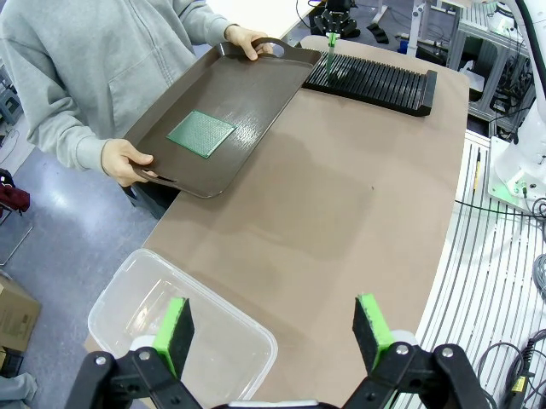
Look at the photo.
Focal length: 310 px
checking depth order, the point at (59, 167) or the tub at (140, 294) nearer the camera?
tub at (140, 294)

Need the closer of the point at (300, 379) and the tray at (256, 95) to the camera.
point at (300, 379)

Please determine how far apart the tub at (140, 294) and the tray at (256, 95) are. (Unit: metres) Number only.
0.467

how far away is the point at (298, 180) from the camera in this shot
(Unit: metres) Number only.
0.679

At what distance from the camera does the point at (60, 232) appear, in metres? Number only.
1.794

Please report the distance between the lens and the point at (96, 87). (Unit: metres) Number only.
0.550

